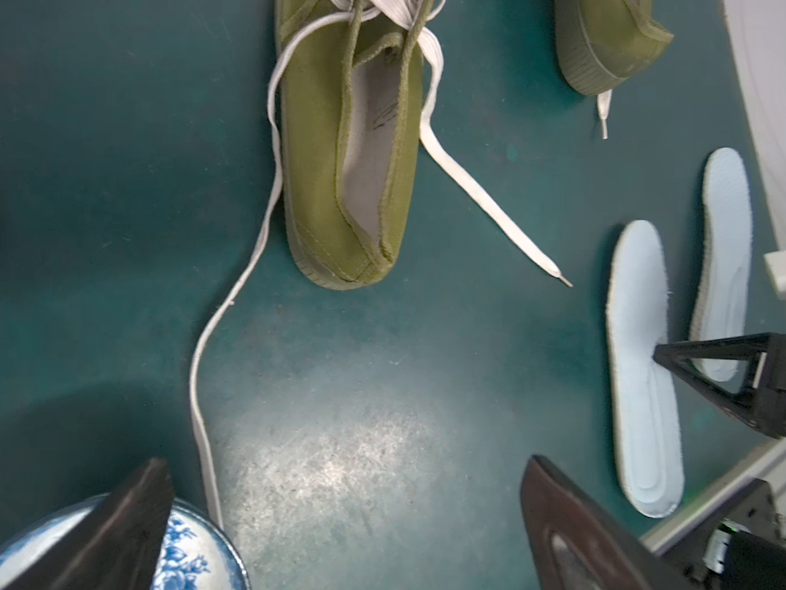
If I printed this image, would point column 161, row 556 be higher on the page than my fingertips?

No.

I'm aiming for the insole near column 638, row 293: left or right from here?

The insole near column 638, row 293 is positioned to the gripper's right.

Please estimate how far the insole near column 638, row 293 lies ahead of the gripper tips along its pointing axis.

The insole near column 638, row 293 lies ahead of the gripper tips, along the gripper axis, by 9.7 in.

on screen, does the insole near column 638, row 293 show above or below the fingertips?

The insole near column 638, row 293 appears above the fingertips in the photo.

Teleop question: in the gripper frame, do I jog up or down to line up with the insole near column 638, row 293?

In the gripper frame, pointing straight at the insole near column 638, row 293 requires the gripper to move down.

